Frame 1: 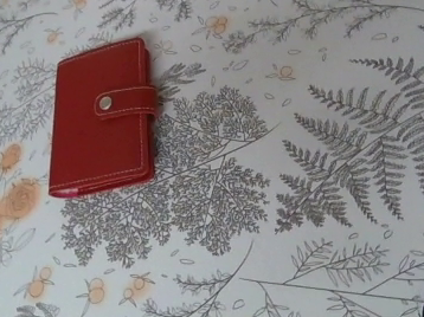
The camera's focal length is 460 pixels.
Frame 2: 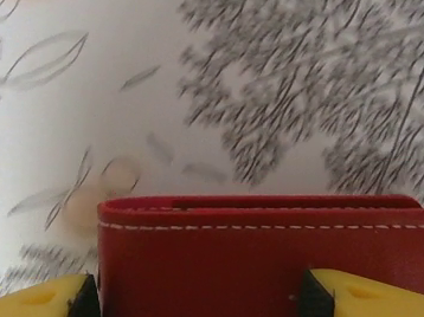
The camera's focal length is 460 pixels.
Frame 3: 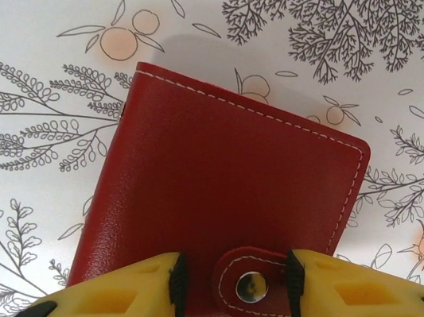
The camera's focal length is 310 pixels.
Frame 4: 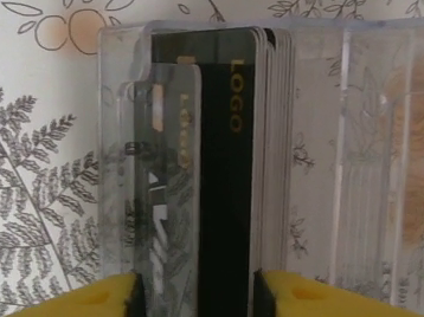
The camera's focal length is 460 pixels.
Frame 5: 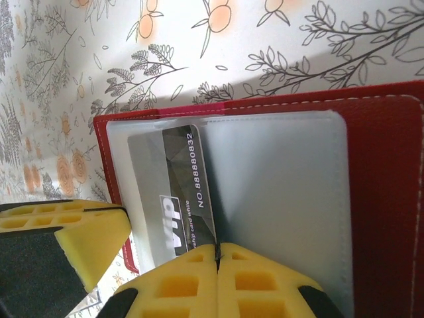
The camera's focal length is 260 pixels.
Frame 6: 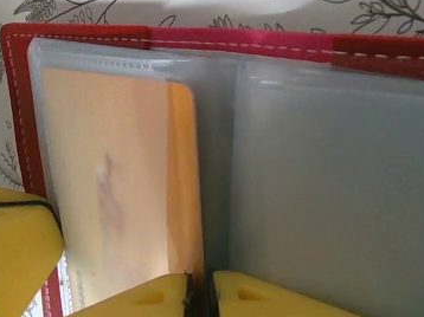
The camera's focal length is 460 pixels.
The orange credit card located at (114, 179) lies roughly 3 centimetres from the fingertips.
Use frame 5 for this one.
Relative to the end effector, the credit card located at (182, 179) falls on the left.
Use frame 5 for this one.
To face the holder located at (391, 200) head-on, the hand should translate 4 centimetres right and 4 centimetres up.
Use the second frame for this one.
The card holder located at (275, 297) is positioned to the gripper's right.
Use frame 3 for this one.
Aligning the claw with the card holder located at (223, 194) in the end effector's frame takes 0 centimetres left and 2 centimetres up.
